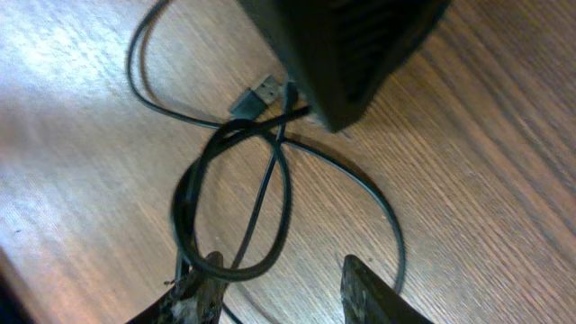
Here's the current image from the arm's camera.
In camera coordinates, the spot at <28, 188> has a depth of 22 cm.
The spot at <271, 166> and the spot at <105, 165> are 12 cm apart.
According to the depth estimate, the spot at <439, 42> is 14 cm from the camera.
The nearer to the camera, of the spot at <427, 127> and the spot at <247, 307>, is the spot at <427, 127>.
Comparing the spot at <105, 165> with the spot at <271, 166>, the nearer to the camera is the spot at <271, 166>.
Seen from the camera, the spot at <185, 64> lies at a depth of 17 cm.
